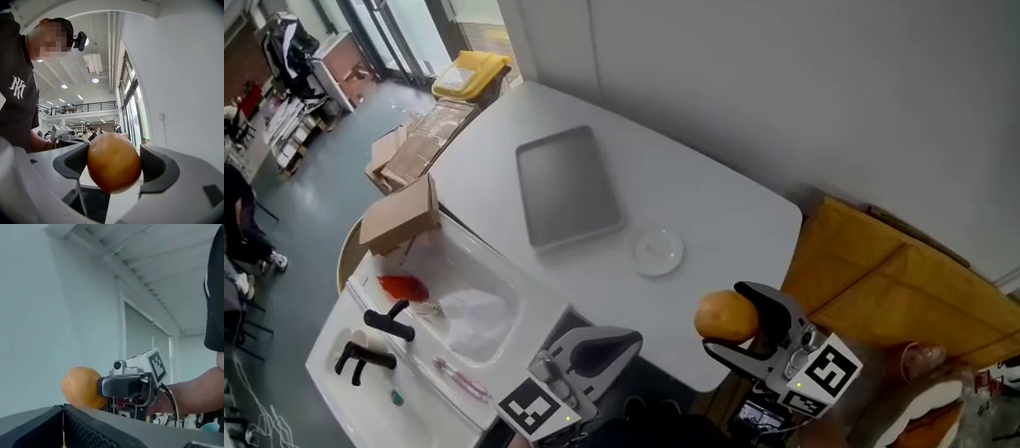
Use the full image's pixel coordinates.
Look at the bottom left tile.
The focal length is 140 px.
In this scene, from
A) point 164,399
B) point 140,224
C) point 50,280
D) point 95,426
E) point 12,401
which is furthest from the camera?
point 140,224

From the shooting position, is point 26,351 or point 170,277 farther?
point 170,277

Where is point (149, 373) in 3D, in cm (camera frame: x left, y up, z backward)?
(-7.2, -6.9, -26.7)

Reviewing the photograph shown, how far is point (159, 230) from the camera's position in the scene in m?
1.742

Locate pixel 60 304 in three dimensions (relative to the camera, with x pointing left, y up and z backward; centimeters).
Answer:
(42.5, 28.0, -108.4)

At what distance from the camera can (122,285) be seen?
221.3 centimetres

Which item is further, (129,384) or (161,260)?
(161,260)

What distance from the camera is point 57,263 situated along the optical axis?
1.118 meters

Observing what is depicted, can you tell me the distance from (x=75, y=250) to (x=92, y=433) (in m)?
1.688

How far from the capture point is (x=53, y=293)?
103.9 centimetres

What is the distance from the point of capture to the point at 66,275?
3.916ft

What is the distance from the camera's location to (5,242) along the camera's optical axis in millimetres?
691

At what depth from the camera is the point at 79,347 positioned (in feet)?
4.019

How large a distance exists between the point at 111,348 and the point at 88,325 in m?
0.461

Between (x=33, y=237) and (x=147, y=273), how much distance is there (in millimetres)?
2120

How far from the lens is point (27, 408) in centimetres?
73.1

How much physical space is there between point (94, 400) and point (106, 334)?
142.3cm

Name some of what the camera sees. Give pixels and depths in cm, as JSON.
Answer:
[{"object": "fruit", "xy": [82, 387], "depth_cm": 20.2}]
